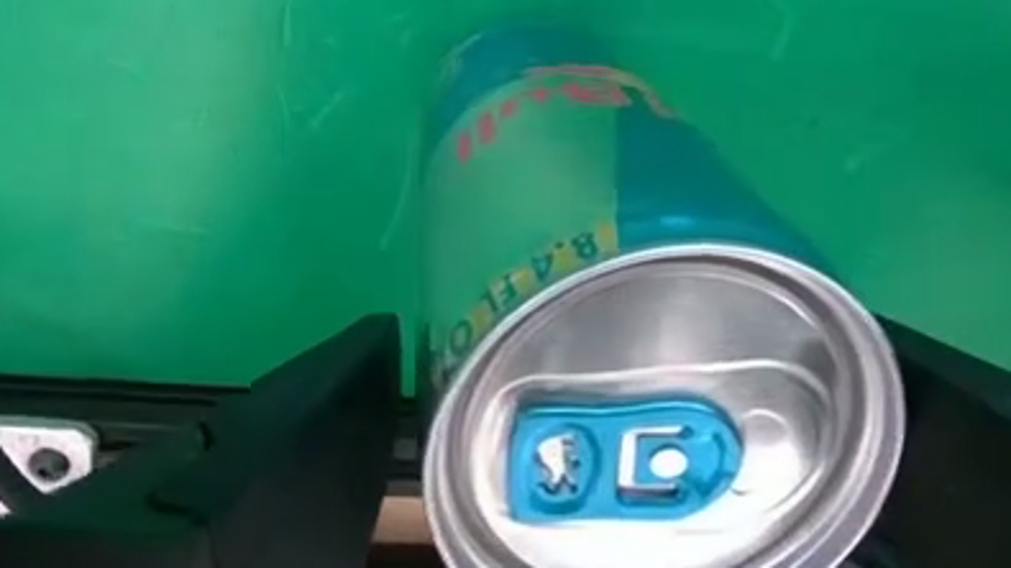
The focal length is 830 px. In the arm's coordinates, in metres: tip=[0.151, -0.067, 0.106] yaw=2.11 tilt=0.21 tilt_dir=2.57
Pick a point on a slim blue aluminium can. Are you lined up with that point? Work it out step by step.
Slim blue aluminium can: pixel (615, 382)
Spot straight below the gripper: (623, 352)
Gap right in the picture ≈ -0.006 m
Gap up in the picture ≈ 0.006 m (measured in the arm's xy plane; from this camera angle, the point appears below the landing spot)
Picture right, in the arm's axes = (cos(yaw), sin(yaw)) = (cos(2.11), sin(2.11)) = (-0.513, 0.858)
Picture up, in the arm's axes = (-sin(yaw), cos(yaw)) = (-0.858, -0.513)
Move = gap right × picture right + gap up × picture up = -0.006 × (-0.513, 0.858) + 0.006 × (-0.858, -0.513) = (-0.002, -0.008) m
Goal = tip + move = (0.151, -0.067) + (-0.002, -0.008) = (0.149, -0.075) m
Length of the move = √((-0.002)² + (-0.008)²) = 0.008 m
Lined up (within 0.02 m)? 0.008 < 0.02, so yes
